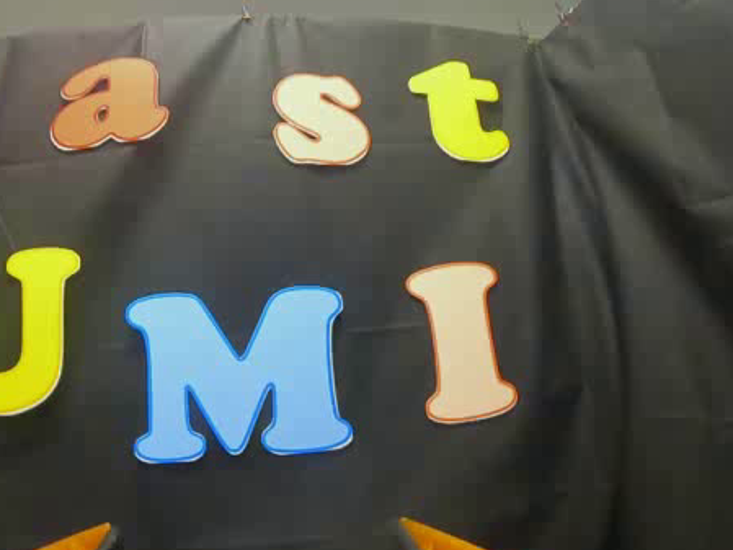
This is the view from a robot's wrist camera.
Input: Not the pixel distance, the real one: how far is pixel <54, 149> from pixel <17, 511>? Give it in cm. A rough figure will do. Write numbers in words.
Output: Seventy-six centimetres.
Input: From the camera's point of view, is pixel <635, 434> or pixel <466, 275> farther away?
Output: Pixel <466, 275>.
Input: Judge whether pixel <17, 511> lies more than 100 centimetres away from the camera. (yes/no)
Output: No.
